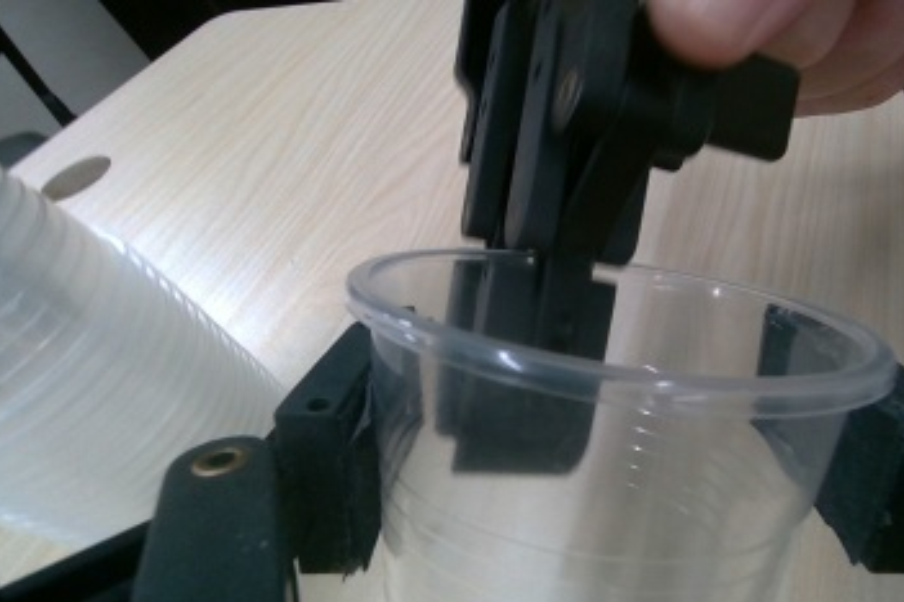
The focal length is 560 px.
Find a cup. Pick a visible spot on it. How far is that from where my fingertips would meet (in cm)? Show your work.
Where the fingertips would meet: pixel (581, 346), depth ≈ 11.4 cm
Cup: pixel (606, 461), depth ≈ 6.0 cm
Forward = object depth - fingertip depth = 6.0 - 11.4 = -5.4 cm
Right of the fingertips ≈ -0.2 cm
Down from the fingertips ≈ 0.9 cm
Distance = √(forward² + right² + down²) = √((-5.4)² + (-0.2)² + 0.9²) = 5.5 cm
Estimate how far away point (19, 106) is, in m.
1.20
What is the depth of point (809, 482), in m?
0.07
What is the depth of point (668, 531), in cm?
6.3
